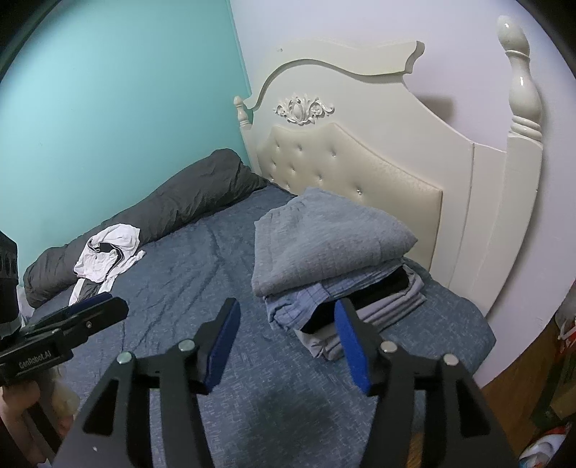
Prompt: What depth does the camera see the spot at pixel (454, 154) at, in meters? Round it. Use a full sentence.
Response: The camera is separated from the spot at pixel (454, 154) by 0.30 m.

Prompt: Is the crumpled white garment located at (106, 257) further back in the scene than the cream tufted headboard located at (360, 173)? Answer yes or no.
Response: Yes.

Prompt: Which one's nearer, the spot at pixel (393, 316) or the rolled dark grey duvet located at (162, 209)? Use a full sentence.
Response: Depth-wise, of the spot at pixel (393, 316) and the rolled dark grey duvet located at (162, 209), the nearer is the spot at pixel (393, 316).

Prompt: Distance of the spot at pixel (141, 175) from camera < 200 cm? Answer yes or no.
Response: Yes.

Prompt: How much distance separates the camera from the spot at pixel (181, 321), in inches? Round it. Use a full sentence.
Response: In camera coordinates, the spot at pixel (181, 321) has a depth of 23 in.

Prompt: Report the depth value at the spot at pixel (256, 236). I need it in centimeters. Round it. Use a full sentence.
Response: In this image, the depth of the spot at pixel (256, 236) is roughly 42 cm.

